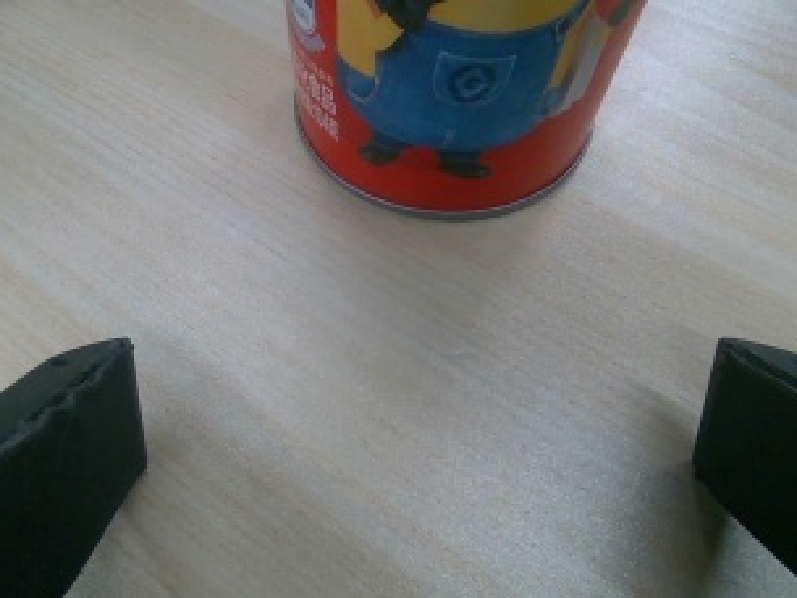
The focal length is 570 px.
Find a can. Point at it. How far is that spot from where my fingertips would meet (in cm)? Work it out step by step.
Where the fingertips would meet: pixel (408, 358), depth ≈ 11.2 cm
Can: pixel (452, 87), depth ≈ 9.3 cm
Forward = object depth − fingertip depth = 9.3 − 11.2 = -1.9 cm
Right of the fingertips ≈ 0.6 cm
Down from the fingertips ≈ -4.6 cm
Straight-line distance = √(forward² + right² + down²) = √((-1.9)² + 0.6² + (-4.6)²) = 5.0 cm
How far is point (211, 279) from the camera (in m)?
0.117
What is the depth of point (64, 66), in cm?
14.5
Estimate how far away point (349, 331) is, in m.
0.113
